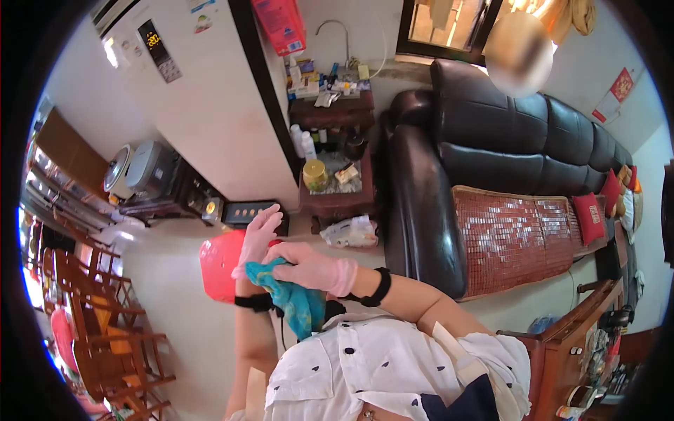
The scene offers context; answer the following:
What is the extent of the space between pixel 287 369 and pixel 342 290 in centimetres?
15.0

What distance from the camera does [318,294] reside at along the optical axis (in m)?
0.36

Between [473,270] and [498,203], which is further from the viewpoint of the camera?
[498,203]

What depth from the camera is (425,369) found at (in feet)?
0.61

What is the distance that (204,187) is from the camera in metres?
1.12

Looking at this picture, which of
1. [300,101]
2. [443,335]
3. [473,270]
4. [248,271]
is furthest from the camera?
[473,270]

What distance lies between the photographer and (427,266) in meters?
0.70

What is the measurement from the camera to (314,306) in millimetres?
356

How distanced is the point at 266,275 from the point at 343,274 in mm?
115

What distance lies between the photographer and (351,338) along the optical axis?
269 millimetres

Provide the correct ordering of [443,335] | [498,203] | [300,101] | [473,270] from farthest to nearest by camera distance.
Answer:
[498,203] > [473,270] > [300,101] > [443,335]

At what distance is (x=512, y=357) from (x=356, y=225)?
963 millimetres

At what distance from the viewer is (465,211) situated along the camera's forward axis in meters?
0.99

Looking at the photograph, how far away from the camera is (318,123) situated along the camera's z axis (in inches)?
32.72

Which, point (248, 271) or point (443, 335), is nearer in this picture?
point (443, 335)

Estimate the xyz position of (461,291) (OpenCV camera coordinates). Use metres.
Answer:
(0.431, 0.301, 0.721)

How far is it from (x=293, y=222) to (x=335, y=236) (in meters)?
0.37

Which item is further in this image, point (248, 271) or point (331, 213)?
point (331, 213)

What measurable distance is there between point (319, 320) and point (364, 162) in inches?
30.17

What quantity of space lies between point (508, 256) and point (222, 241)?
1.46 m

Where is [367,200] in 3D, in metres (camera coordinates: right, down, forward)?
(0.076, -0.059, 0.936)

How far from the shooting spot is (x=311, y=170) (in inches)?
33.04

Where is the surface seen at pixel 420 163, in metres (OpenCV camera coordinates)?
(0.292, -0.207, 0.846)
